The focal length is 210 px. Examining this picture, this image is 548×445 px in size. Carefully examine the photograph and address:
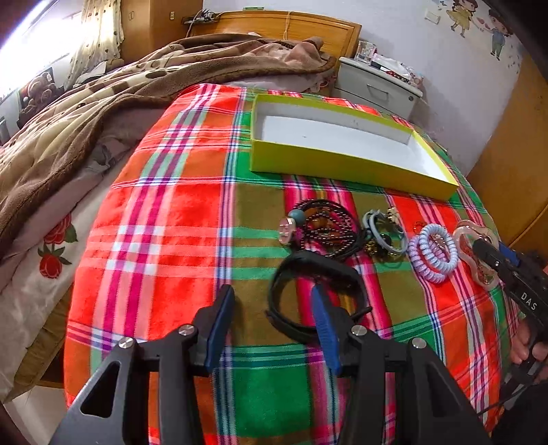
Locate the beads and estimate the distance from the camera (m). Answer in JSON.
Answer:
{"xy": [324, 228], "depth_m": 0.161}

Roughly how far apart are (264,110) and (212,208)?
0.193 metres

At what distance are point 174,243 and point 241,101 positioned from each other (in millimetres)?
271

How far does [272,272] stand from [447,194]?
0.867 ft

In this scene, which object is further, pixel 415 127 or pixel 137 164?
pixel 415 127

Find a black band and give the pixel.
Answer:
(323,263)

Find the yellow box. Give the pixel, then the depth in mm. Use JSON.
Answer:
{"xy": [343, 164], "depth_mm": 182}

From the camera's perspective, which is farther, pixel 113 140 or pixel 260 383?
pixel 113 140

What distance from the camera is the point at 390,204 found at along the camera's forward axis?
189 millimetres

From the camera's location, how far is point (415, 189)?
8.09 inches

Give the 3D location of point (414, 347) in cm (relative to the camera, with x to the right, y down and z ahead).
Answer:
(5.8, 4.5, 6.1)

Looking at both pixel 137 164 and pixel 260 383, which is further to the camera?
pixel 137 164

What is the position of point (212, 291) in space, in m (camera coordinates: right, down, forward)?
(-0.036, 0.034, 0.122)

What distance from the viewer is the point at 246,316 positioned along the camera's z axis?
0.117 metres

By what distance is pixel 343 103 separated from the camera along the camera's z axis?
345 millimetres

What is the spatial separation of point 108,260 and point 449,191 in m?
0.378

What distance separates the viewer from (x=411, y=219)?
18.3 centimetres

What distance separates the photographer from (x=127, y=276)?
0.116 meters

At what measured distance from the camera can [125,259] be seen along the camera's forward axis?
0.401 feet

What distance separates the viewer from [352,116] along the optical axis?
273 millimetres
